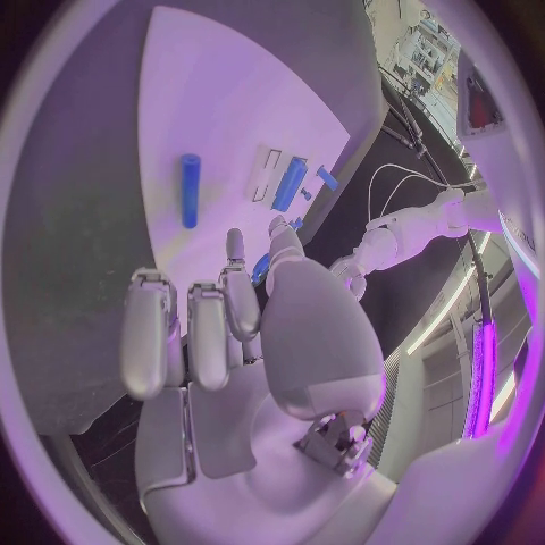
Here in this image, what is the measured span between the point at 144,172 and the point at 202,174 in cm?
4.8

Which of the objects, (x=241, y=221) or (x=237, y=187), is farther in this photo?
(x=241, y=221)

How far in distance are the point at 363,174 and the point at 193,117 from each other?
2.463 feet

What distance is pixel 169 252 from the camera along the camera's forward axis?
139mm

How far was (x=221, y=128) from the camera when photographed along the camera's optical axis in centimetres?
9.5

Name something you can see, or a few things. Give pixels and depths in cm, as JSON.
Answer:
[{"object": "peg", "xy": [190, 190], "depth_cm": 9.5}, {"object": "bar", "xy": [288, 184], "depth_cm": 17.8}]

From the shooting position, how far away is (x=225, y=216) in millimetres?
171

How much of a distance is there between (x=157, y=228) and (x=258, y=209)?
0.455 feet

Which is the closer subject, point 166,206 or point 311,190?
point 166,206

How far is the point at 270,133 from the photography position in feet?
0.432

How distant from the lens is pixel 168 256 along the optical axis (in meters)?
0.141

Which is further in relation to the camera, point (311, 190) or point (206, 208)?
point (311, 190)

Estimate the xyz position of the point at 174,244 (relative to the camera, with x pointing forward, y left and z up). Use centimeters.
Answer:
(13.8, 9.4, 2.2)

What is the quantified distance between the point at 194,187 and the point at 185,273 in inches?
4.34

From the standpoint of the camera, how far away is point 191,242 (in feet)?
0.511

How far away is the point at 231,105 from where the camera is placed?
86mm

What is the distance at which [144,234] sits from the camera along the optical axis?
0.106m

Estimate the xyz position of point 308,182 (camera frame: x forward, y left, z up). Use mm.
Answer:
(271, -80, 139)
